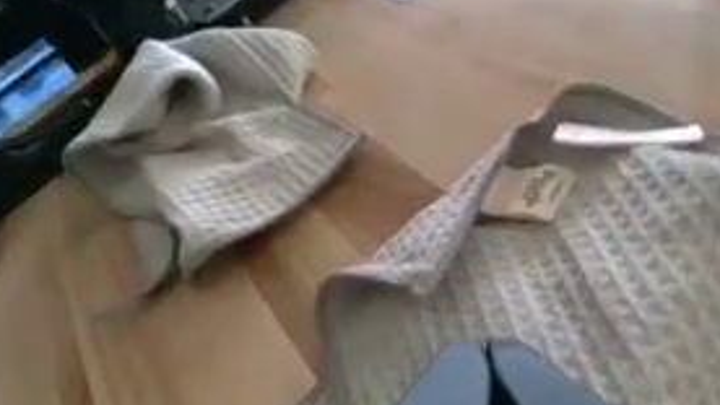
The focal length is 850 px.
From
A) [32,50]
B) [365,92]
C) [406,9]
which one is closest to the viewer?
[365,92]

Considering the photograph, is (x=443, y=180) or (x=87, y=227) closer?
(x=443, y=180)

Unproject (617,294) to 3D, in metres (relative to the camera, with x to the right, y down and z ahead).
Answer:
(0.070, 0.025, 0.224)

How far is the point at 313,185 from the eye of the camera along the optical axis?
1.339 ft

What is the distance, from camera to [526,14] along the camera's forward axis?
1.424 feet

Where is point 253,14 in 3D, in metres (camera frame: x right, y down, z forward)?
(-0.078, -0.140, 0.637)

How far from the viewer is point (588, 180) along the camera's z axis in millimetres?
276

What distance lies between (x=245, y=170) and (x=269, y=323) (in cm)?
10.8

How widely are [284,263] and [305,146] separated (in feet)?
0.257

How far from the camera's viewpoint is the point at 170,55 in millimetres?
516

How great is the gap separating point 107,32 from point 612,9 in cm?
36.6

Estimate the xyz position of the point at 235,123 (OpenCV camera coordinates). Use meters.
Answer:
(-0.068, -0.044, 0.474)

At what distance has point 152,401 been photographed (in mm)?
358

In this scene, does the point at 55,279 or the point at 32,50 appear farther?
the point at 32,50

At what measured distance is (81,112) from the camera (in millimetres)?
637

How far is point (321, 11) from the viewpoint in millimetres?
589

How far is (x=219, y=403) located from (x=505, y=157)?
5.79 inches

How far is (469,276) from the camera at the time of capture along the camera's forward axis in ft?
0.871

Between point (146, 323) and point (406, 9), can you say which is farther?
point (406, 9)

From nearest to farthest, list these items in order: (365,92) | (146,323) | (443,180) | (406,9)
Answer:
(443,180) < (146,323) < (365,92) < (406,9)

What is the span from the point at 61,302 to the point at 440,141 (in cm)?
23.4

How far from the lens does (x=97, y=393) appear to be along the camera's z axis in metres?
0.383
